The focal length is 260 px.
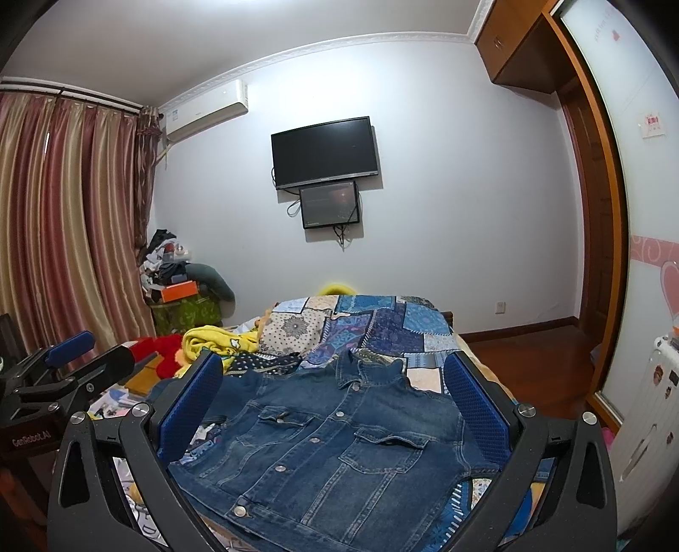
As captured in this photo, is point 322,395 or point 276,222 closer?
point 322,395

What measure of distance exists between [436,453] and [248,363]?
0.628 metres

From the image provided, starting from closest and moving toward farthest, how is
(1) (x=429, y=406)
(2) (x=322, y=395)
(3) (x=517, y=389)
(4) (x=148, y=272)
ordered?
(1) (x=429, y=406)
(2) (x=322, y=395)
(3) (x=517, y=389)
(4) (x=148, y=272)

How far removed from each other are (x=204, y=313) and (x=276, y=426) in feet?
5.470

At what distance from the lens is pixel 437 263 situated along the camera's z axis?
5.748 feet

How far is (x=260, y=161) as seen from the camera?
184.0 centimetres

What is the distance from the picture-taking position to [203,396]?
8.9 cm

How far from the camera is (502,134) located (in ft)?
4.703

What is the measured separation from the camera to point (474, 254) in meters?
1.684

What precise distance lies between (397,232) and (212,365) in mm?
1783

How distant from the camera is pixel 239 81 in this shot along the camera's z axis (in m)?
1.591

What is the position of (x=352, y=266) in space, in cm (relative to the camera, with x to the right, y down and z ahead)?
(16.2, -10.9, 187.4)

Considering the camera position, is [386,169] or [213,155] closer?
[386,169]

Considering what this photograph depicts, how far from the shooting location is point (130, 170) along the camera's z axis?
1680 millimetres

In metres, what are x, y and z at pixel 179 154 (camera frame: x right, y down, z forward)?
(-1.424, -1.192, 1.968)

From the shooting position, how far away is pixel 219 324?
2.114 meters

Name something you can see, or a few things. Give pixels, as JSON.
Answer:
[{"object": "curtain", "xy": [64, 221]}, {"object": "bed", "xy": [476, 365]}]

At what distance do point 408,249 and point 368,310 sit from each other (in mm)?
897
